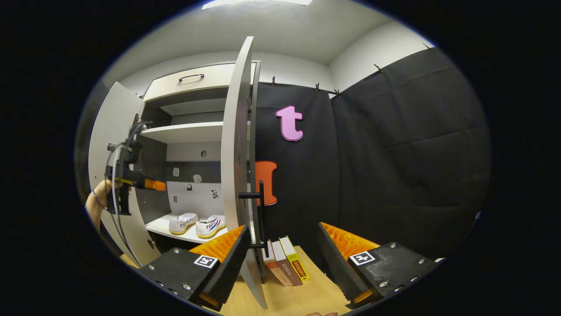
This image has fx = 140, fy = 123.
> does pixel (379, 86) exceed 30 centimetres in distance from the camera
Yes
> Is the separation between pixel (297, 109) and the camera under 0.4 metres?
No
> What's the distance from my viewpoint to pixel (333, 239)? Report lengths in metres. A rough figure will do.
0.11 metres
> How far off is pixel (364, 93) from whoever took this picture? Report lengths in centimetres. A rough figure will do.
74 centimetres
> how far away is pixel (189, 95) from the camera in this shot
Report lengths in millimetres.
400 millimetres
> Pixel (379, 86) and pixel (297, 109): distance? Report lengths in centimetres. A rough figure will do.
62 centimetres
